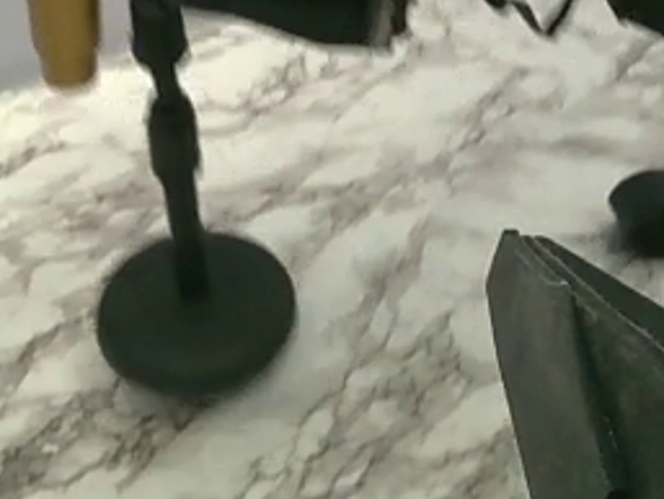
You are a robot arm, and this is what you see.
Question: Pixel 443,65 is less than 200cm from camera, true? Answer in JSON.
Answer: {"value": true}

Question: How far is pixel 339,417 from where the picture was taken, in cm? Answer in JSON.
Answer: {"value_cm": 55.9}

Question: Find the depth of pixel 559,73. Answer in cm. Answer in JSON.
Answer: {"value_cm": 81.8}

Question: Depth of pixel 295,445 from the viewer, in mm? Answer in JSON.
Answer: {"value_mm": 543}

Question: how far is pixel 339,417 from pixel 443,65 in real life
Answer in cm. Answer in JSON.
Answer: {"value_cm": 35.9}

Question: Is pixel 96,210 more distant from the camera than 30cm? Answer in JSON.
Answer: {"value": true}

